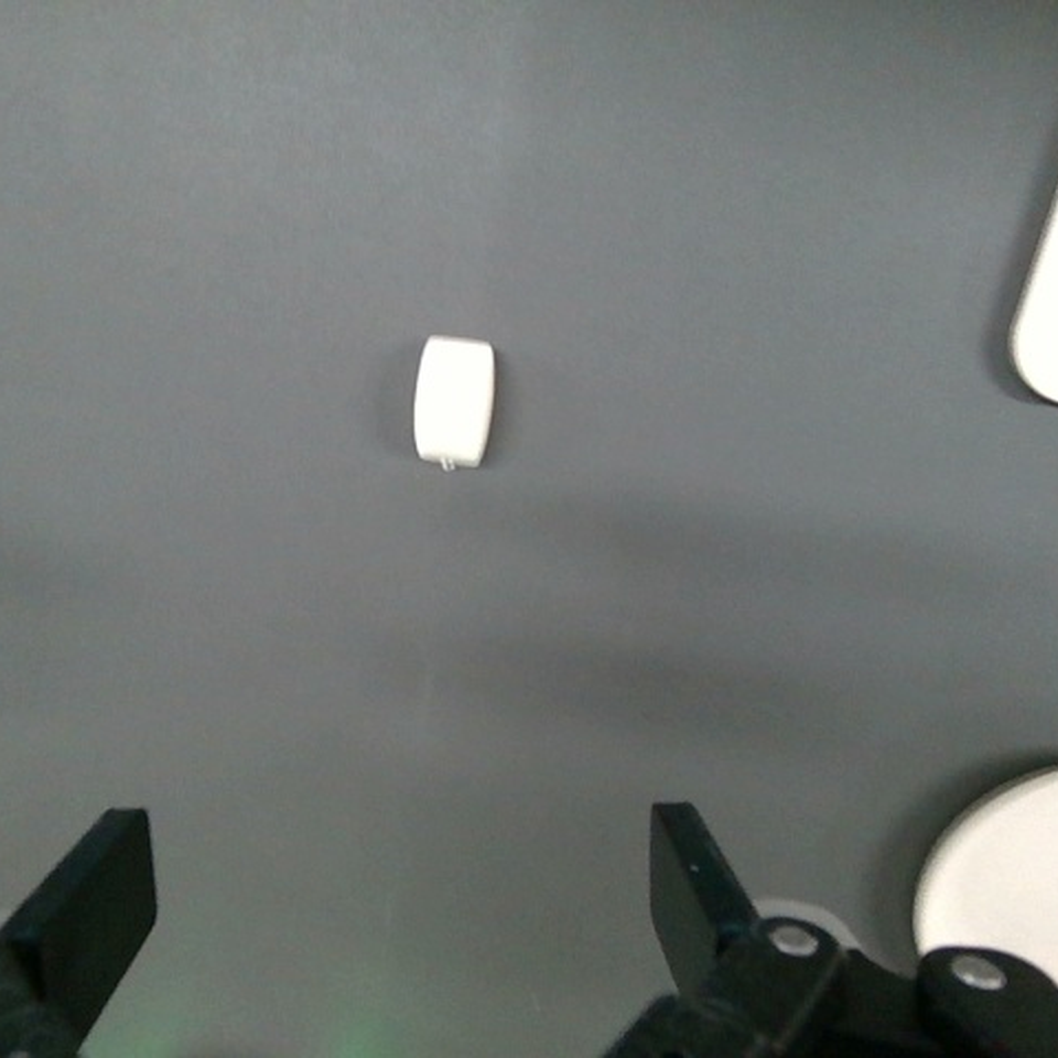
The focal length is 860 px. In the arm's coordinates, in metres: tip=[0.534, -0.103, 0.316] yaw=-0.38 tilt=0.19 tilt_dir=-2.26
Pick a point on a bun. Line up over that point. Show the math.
Bun: at (457, 402)
Spot straight below the gripper: (472, 496)
Error right in the image ~ -0.005 m
Error up in the image ~ 0.055 m
Image right, in the arm's axes = (cos(yaw), sin(yaw)) = (cos(-0.38), sin(-0.38)) = (0.929, -0.371)
Image up, in the arm's axes = (-sin(yaw), cos(yaw)) = (0.371, 0.929)
Move = error right * image right + error up * image up = -0.005 * (0.929, -0.371) + 0.055 * (0.371, 0.929) = (0.016, 0.053) m
Goal = tip + move = (0.534, -0.103) + (0.016, 0.053) = (0.550, -0.050) m
Distance to move = sqrt(0.016**2 + 0.053**2) = 0.055 m
Lined up already (within 0.02 m)? 0.055 >= 0.02, so no
